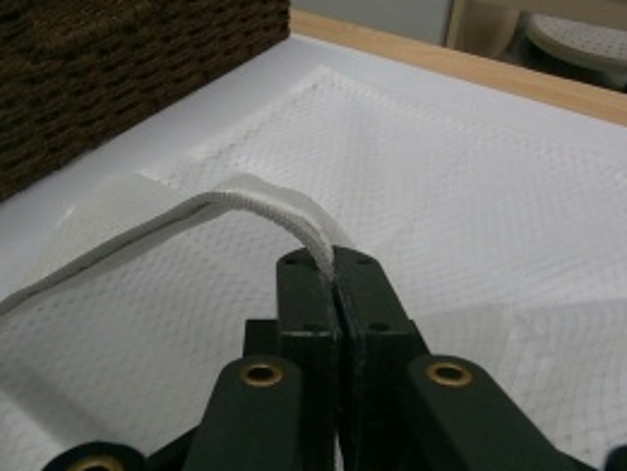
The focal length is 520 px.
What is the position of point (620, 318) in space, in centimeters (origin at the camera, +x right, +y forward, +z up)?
(13.1, 23.1, -3.6)

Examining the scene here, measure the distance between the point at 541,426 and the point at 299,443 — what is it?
16.2cm

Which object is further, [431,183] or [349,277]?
[431,183]

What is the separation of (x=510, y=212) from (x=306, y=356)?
0.23 metres

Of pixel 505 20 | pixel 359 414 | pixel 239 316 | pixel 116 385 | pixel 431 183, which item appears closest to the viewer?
pixel 359 414

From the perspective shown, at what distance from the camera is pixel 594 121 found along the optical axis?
1.165 feet

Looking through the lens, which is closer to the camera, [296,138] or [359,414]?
[359,414]

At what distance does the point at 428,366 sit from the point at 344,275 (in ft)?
0.10

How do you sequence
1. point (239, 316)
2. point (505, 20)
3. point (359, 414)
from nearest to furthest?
point (359, 414)
point (239, 316)
point (505, 20)

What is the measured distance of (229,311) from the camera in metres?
0.23

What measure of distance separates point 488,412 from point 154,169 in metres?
0.28

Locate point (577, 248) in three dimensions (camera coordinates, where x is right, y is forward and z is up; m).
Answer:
(0.129, 0.264, -0.007)

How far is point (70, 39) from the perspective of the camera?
0.28 m

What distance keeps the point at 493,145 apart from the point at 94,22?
0.25 m

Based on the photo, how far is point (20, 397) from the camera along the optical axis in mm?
195

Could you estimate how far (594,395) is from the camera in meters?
0.20

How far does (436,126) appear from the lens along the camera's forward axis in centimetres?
34.8

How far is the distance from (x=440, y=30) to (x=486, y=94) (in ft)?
3.85

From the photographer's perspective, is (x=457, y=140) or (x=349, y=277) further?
(x=457, y=140)

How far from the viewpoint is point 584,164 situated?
0.32 meters

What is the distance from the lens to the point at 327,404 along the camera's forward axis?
8.0cm

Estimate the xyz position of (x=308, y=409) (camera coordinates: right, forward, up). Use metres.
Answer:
(-0.001, 0.080, -0.027)

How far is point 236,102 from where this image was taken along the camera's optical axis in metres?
0.37
